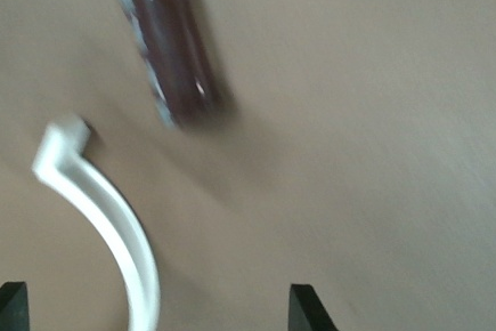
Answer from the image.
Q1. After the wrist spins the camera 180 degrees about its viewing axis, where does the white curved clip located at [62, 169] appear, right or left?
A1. right

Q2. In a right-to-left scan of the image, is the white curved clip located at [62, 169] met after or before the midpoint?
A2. after

